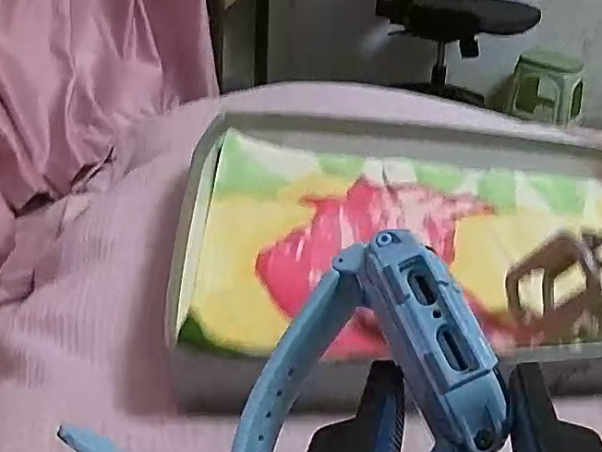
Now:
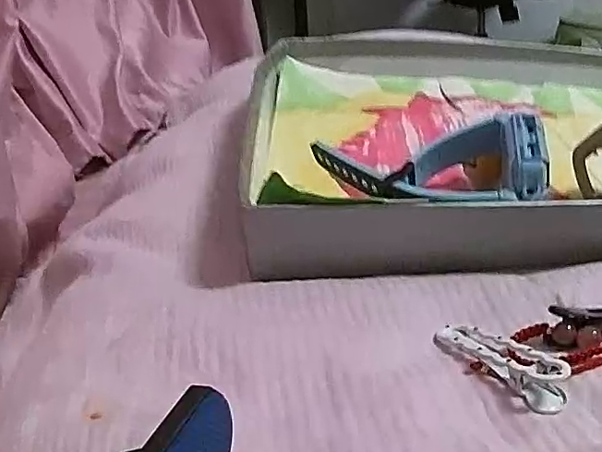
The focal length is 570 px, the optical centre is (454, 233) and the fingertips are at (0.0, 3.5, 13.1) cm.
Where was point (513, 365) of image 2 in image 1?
out of view
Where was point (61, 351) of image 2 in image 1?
out of view
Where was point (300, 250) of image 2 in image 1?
[222, 388]
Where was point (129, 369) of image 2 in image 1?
out of view
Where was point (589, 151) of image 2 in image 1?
[523, 273]
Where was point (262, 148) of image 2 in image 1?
[194, 250]
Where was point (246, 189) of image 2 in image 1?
[168, 320]
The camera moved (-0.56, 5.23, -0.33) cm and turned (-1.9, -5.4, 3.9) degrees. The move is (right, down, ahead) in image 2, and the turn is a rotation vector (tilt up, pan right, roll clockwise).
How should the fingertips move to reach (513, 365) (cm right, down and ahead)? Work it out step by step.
In image 1: out of view, so can't triangulate
Estimated depth ≈ 16.0 cm
Right of the camera = (x − centre x) × depth ÷ focal length = (513 − 454) × 16.0 ÷ 570 = 1.7 cm
Down from the camera = (y − centre y) × depth ÷ focal length = (365 − 233) × 16.0 ÷ 570 = 3.7 cm
Offset = (right, down, depth) − fingertips = (1.7, 3.7, 16.0) − (0.0, 3.5, 13.1) = (1.7, 0.2, 2.9) cm
Between the fingers? no
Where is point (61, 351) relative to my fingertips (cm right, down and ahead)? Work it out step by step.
In image 1: out of view, so can't triangulate
Estimated depth ≈ 16.4 cm
Right of the camera ≈ -14.0 cm
Down from the camera ≈ 4.2 cm
Offset = (right, down, depth) − fingertips = (-14.0, 4.2, 16.4) − (0.0, 3.5, 13.1) = (-14.0, 0.7, 3.3) cm
Between the fingers? no
